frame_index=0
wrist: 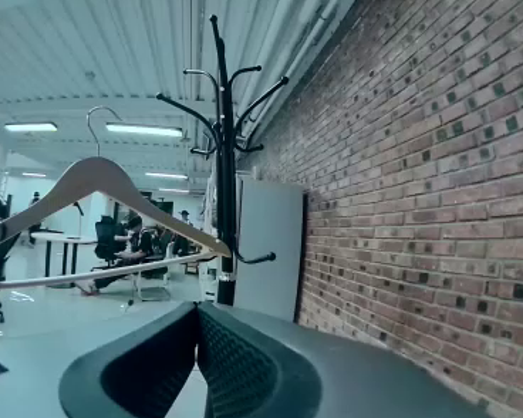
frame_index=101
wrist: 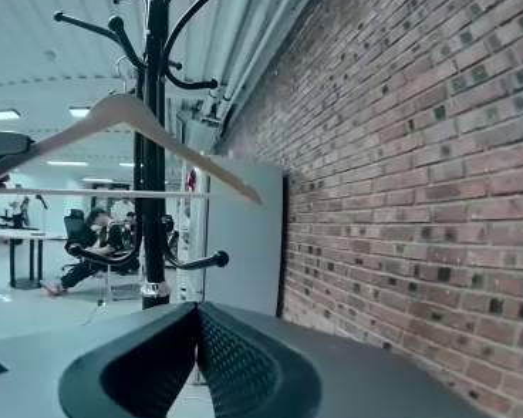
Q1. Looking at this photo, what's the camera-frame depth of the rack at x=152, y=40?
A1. 0.29 metres

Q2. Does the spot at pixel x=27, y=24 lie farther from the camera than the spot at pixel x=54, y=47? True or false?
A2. False

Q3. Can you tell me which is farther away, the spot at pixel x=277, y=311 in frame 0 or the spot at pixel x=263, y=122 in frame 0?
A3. The spot at pixel x=263, y=122 in frame 0

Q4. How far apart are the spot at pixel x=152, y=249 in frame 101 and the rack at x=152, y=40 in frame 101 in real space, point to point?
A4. 0.39 metres

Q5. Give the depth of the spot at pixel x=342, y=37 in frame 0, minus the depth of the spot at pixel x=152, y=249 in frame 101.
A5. 0.98 metres

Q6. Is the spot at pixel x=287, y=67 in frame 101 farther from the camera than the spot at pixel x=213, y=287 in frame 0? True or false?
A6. False

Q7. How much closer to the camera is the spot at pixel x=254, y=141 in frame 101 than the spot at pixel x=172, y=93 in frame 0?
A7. 0.43 metres

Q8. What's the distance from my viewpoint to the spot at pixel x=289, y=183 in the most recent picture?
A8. 1.51 metres

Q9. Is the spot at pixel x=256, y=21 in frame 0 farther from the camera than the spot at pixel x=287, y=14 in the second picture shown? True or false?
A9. True

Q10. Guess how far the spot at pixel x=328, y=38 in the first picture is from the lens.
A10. 1.47 metres

